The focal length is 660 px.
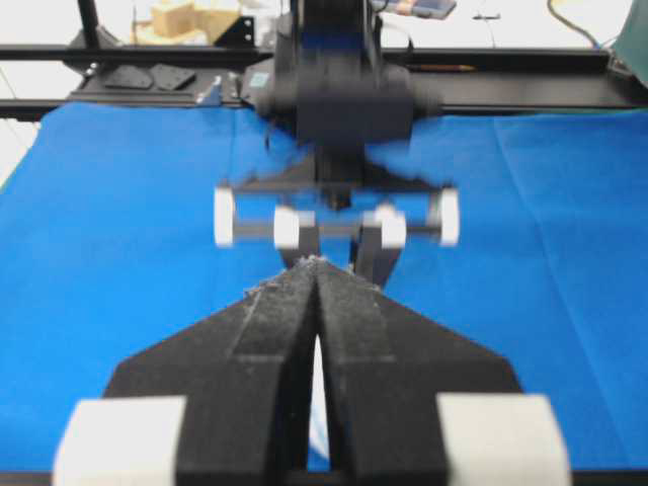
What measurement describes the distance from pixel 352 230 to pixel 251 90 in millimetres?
415

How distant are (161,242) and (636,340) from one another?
1.258ft

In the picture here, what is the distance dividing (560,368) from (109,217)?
0.398m

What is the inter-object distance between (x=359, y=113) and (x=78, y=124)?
48.9 centimetres

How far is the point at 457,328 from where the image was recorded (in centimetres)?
48.5

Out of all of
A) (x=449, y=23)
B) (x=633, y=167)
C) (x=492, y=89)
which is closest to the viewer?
(x=633, y=167)

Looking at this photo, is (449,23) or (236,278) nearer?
(236,278)

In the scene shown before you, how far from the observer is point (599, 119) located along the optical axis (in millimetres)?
735

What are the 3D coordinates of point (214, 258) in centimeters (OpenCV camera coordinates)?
(-8.8, 0.4, 54.7)

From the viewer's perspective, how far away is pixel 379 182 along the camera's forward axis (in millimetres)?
411

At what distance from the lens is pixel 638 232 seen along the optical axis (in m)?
0.582

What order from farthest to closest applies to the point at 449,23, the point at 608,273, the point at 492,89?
the point at 449,23, the point at 492,89, the point at 608,273

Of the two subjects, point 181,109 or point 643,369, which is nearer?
point 643,369

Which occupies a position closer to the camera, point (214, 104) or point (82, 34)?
point (214, 104)

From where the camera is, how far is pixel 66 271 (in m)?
0.533

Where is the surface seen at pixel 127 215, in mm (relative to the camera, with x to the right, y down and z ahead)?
(-175, -35, 596)

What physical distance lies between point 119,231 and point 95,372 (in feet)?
0.540

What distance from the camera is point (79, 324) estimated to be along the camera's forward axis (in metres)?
0.486

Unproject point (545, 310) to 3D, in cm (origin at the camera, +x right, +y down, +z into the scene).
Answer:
(17.2, 4.3, 50.2)

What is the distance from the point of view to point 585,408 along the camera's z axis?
43.0 cm

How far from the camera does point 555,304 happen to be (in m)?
0.508

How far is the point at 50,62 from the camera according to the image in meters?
0.932

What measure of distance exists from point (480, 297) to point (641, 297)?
0.127 meters
